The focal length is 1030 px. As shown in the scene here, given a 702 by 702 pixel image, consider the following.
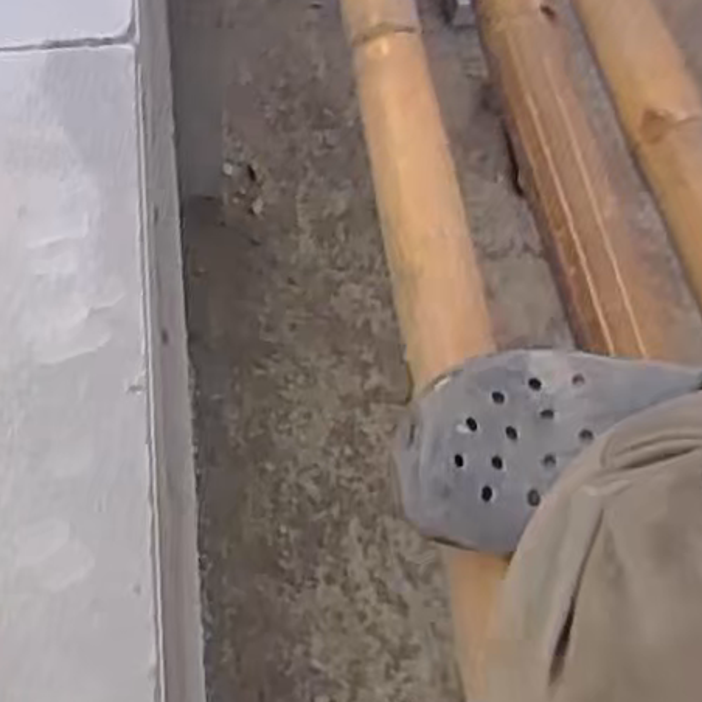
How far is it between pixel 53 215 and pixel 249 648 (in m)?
2.349

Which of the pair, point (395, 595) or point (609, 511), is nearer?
point (609, 511)

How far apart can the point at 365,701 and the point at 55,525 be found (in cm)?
243.9

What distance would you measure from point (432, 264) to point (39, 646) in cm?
32.9

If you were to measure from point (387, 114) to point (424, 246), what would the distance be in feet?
0.386

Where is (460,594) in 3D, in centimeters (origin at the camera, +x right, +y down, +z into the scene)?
(6.7, 15.5, 70.1)

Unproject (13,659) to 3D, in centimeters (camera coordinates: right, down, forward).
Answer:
(-15.6, 14.1, 47.0)

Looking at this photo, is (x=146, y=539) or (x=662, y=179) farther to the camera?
(x=662, y=179)

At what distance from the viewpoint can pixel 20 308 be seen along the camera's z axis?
1.795ft

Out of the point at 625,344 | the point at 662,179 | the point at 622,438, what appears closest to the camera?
the point at 622,438

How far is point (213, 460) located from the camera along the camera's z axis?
2931 millimetres

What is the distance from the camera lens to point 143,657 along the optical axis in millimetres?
483

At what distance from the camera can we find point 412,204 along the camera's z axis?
68.9cm

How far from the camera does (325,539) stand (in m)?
2.934

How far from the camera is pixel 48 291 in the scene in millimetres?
555

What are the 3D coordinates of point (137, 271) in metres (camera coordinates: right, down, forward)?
(-0.120, -0.045, 0.567)

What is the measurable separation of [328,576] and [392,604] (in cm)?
18.3

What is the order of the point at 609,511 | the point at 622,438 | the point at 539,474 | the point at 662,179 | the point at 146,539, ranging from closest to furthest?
1. the point at 609,511
2. the point at 622,438
3. the point at 146,539
4. the point at 539,474
5. the point at 662,179

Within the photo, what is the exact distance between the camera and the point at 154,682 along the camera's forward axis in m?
0.477

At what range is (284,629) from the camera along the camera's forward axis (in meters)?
2.801

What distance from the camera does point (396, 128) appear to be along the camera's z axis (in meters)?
0.720

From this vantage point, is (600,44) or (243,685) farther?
(243,685)

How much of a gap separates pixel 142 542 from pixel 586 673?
1.076ft
